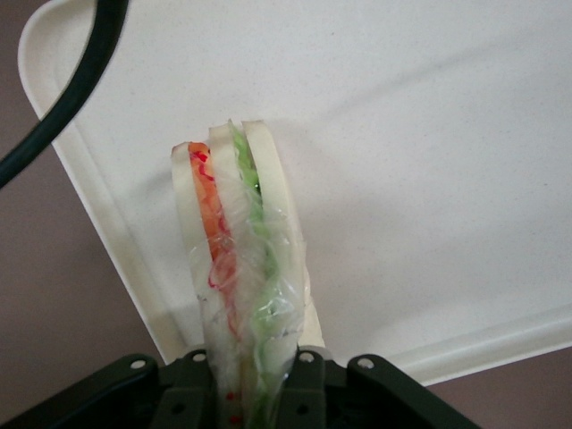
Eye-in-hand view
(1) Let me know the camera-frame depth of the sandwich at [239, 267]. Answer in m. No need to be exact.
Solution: Roughly 0.13 meters.
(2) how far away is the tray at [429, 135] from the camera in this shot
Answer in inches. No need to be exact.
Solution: About 7 inches from the camera.
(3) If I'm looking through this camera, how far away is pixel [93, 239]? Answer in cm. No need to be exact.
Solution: 21 centimeters or so.
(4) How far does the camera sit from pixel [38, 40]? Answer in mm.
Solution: About 182 millimeters from the camera.
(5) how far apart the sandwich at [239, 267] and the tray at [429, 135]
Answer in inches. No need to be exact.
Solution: Straight line: 5 inches.
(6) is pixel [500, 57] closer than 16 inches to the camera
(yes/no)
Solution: yes
